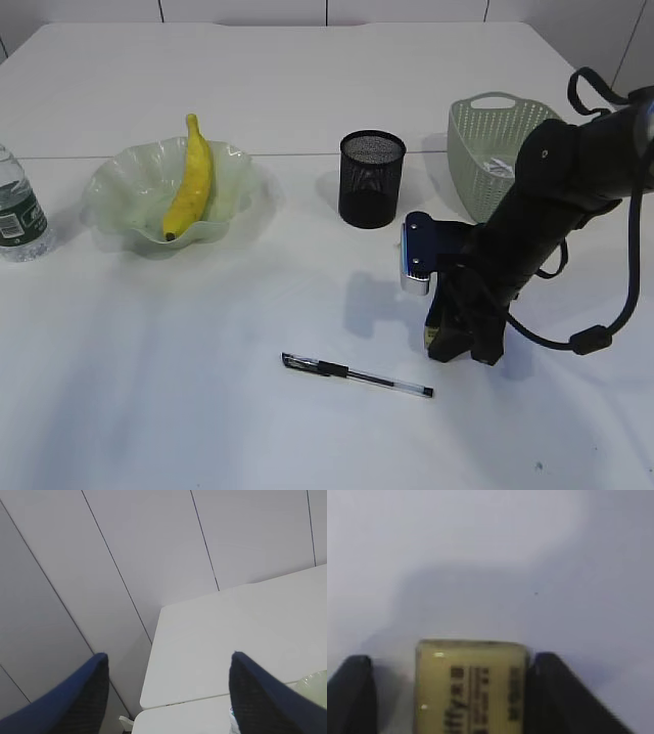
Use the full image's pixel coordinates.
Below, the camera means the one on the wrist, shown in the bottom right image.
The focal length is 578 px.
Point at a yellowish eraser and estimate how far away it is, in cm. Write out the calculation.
Pixel: (469, 728)
Endpoints: (413, 725), (522, 730)
Apparent span = √((522 − 413)² + (730 − 725)²) = 109 px
True span ≈ 2.1 cm
Depth = focal length × true span ÷ apparent span = 578 × 2.1 ÷ 109 = 11.1 cm
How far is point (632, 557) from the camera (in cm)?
12.4
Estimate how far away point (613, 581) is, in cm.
12.4
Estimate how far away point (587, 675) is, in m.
0.125
